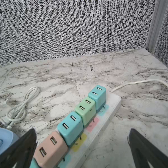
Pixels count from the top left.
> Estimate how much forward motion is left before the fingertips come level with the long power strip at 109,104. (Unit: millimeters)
Something like 125 mm.
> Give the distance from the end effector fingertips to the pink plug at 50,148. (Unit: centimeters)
Around 7.7 cm, I'd say.
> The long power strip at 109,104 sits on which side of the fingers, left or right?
right
